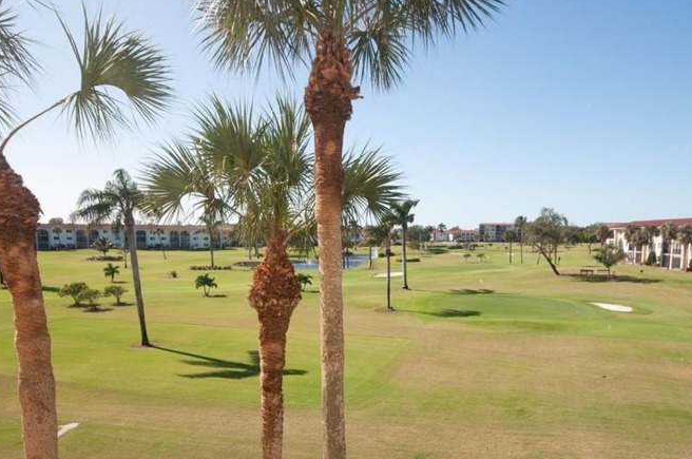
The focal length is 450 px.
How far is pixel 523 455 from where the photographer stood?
10.8 m

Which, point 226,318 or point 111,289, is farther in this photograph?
point 111,289

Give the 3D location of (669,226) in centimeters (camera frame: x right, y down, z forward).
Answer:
(4678, -40, 6994)

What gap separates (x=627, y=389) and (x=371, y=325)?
594 inches

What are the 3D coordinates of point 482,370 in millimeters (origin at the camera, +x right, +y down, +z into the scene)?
(5292, 5550, 18136)

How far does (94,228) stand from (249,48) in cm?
2193

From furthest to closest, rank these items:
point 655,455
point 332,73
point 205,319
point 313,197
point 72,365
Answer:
point 205,319, point 72,365, point 655,455, point 313,197, point 332,73

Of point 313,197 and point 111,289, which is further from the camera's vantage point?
point 111,289

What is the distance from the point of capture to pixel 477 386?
1602cm

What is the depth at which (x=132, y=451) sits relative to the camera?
996 cm

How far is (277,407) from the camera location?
19.7 ft

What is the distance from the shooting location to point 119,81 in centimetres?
565

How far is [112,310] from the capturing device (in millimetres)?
33303

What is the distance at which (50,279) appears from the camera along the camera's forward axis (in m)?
57.4

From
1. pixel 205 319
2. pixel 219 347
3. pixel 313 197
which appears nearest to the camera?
pixel 313 197

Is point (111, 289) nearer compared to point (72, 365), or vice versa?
point (72, 365)

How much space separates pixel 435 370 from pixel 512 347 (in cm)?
626

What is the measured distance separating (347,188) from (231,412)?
9.01 m

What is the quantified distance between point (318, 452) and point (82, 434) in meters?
5.88

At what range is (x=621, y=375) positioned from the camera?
1806 centimetres

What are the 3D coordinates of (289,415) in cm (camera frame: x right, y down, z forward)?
(-163, 529, 1271)

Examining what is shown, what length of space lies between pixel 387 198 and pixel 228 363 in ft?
46.8

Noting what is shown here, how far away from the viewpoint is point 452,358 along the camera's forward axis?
20.3 meters
